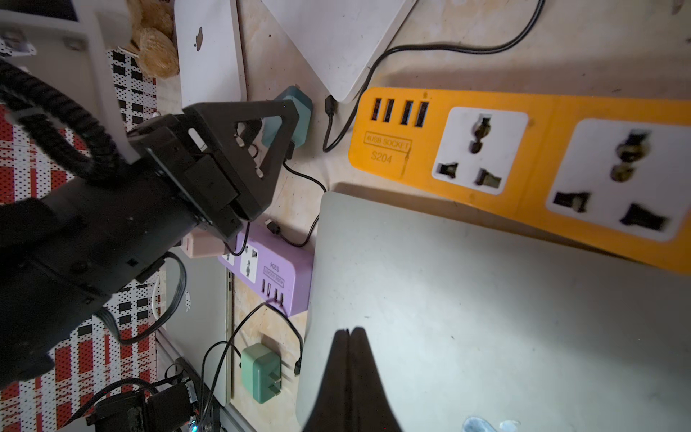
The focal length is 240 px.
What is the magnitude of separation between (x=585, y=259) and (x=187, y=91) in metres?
0.551

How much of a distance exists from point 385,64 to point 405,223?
0.371ft

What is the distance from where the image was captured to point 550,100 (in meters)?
0.099

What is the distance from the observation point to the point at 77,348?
0.562 m

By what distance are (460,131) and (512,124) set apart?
0.072 feet

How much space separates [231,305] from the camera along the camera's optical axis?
0.355 meters

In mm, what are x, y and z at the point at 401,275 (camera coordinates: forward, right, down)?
(162, 36, 39)

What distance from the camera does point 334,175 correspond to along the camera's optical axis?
219mm

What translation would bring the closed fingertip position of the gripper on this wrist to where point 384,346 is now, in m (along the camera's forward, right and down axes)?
(0.076, 0.025, 0.037)

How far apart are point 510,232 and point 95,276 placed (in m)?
0.214

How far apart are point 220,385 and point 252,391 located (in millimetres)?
139

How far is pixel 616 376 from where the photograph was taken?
0.099 metres

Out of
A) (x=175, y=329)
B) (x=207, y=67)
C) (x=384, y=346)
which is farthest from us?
(x=175, y=329)

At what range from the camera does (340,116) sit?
213 millimetres

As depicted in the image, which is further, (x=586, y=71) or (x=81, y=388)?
(x=81, y=388)

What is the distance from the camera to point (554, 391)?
0.112 meters

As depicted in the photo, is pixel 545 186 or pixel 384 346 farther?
pixel 384 346

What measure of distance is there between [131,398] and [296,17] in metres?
0.538

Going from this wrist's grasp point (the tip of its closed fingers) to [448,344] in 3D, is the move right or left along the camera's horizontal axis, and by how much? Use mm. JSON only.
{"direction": "right", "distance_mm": 59}

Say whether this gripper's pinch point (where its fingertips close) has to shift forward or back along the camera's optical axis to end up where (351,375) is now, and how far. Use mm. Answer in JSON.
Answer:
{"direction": "back", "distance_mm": 20}

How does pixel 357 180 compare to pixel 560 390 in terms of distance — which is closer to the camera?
pixel 560 390

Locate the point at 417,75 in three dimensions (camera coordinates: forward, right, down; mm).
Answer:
(167, 48, -88)

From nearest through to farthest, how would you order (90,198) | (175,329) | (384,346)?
(90,198)
(384,346)
(175,329)

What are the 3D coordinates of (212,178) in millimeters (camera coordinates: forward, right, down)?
(132, -74, -17)

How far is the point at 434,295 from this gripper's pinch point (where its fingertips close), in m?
0.074

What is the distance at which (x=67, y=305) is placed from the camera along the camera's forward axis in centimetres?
11.5

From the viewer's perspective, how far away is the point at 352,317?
190mm
